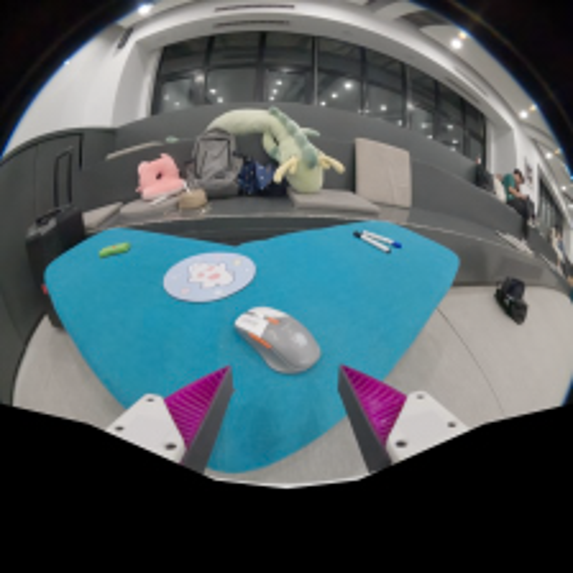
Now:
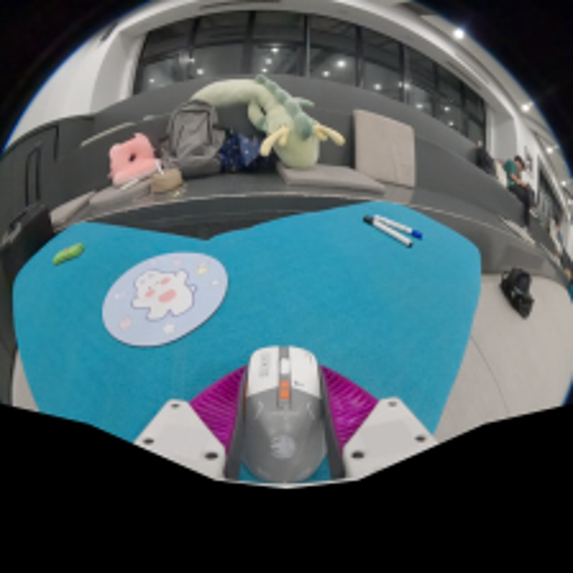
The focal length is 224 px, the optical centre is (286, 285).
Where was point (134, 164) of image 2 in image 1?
[161, 182]
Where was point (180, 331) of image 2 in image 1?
[226, 294]
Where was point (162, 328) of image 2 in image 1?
[213, 292]
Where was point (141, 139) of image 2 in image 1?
[167, 159]
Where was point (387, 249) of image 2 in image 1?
[369, 254]
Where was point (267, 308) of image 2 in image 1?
[281, 284]
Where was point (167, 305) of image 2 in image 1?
[215, 281]
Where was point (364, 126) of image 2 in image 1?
[364, 153]
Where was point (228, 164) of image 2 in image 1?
[246, 188]
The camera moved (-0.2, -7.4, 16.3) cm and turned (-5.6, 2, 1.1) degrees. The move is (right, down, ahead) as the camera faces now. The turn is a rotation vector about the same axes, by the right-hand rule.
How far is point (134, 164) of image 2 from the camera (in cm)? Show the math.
Same point in image 1: (161, 182)
Lens distortion: too large to triangulate
Depth ≈ 83.6 cm
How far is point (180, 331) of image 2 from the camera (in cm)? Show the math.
Same point in image 1: (226, 294)
Lens distortion: too large to triangulate
Depth ≈ 23.2 cm
